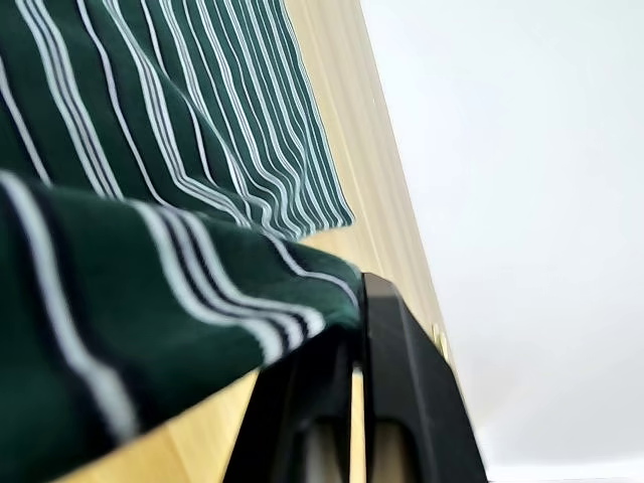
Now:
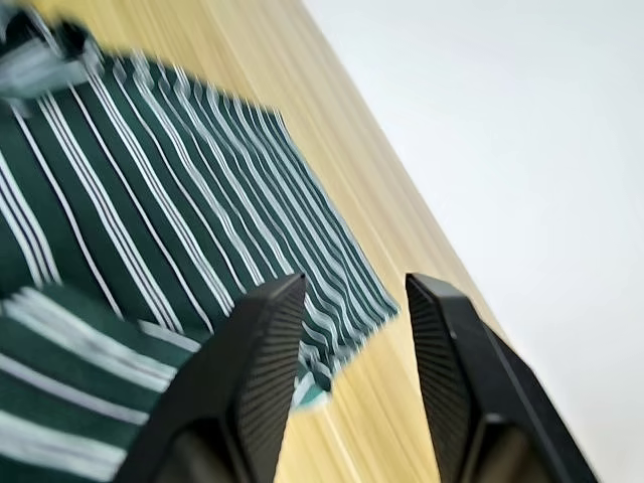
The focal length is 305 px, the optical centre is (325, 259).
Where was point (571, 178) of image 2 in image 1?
[528, 149]
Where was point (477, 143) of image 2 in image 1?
[459, 87]
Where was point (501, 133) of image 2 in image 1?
[484, 83]
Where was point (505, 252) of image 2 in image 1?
[449, 207]
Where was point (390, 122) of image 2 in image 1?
[380, 32]
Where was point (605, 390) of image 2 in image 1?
[489, 341]
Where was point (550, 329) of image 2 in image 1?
[463, 284]
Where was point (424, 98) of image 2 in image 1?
[422, 15]
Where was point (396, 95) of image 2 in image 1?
[394, 0]
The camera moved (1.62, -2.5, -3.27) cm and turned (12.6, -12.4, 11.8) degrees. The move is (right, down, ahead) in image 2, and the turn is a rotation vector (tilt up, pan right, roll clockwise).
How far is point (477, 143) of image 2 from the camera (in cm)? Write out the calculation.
Match in image 1: (459, 87)
Lens distortion: small
Without the rotation = (459, 87) rotated by (-12.6, 12.4, -11.8) degrees = (493, 124)
Disparity in y = 124 - 143 = -19 px
Pixels from centre = 124 - 259 = -135 px
Depth = (focal length · move down - pixels from centre · move ahead) / disparity = (305 · (-2.5) - (-135) · (-3.27)) / (-19) = (-762.5 - 441.45) / (-19) = -1203.95 / (-19) = 63.4 cm
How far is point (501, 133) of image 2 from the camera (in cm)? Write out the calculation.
Match in image 1: (484, 83)
Lens distortion: small
Without the rotation = (484, 83) rotated by (-12.6, 12.4, -11.8) degrees = (519, 113)
Disparity in y = 113 - 133 = -20 px
Pixels from centre = 113 - 259 = -146 px
Depth = (focal length · move down - pixels from centre · move ahead) / disparity = (305 · (-2.5) - (-146) · (-3.27)) / (-20) = (-762.5 - 477.42) / (-20) = -1239.92 / (-20) = 62.0 cm
